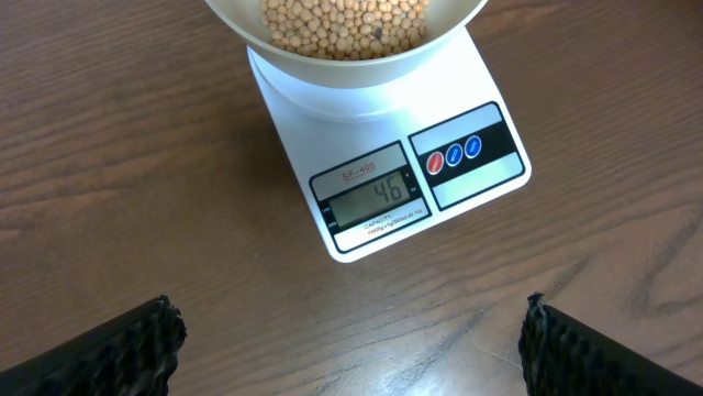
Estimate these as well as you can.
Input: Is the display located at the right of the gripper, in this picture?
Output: Yes.
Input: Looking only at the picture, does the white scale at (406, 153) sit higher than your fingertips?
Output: Yes.
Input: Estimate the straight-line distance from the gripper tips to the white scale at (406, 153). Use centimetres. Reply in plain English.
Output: About 16.5 centimeters straight-line.
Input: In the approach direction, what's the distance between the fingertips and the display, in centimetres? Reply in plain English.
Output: Roughly 14.7 centimeters ahead of the tips.
